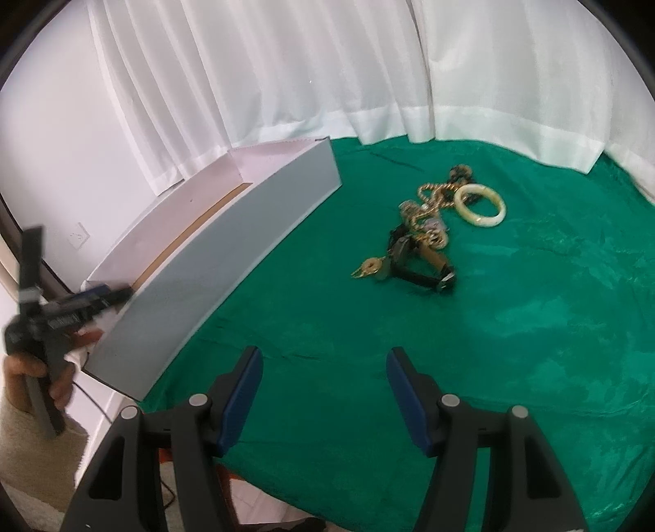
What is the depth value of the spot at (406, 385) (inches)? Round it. 3 in
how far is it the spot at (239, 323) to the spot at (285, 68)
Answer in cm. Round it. 67 cm
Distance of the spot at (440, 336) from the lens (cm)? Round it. 21 cm
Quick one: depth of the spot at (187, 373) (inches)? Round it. 10 in
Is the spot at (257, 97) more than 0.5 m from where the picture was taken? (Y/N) Y
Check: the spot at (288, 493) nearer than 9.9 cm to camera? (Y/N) N
